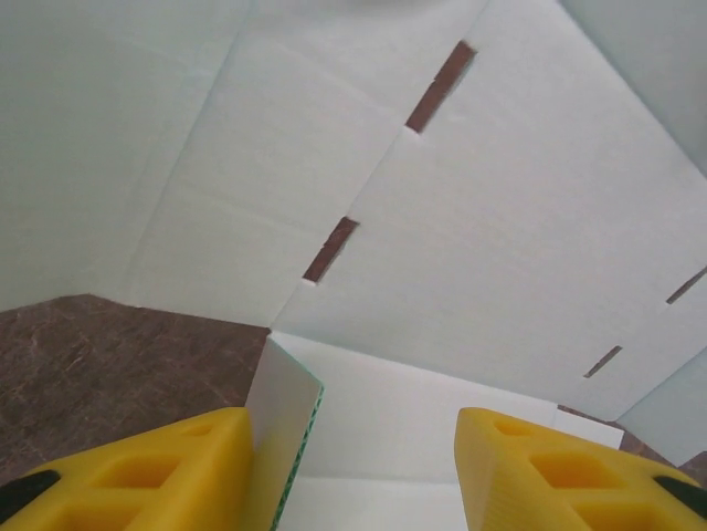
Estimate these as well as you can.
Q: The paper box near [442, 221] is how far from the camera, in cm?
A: Around 11.2cm.
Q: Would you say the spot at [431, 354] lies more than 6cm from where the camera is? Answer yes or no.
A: Yes
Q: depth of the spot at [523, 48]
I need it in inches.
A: Estimated at 3.5in.
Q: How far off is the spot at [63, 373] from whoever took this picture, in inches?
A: Approximately 7.6in.
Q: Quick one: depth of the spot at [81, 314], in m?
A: 0.208m.
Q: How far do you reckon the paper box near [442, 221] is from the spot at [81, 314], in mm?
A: approx 184mm
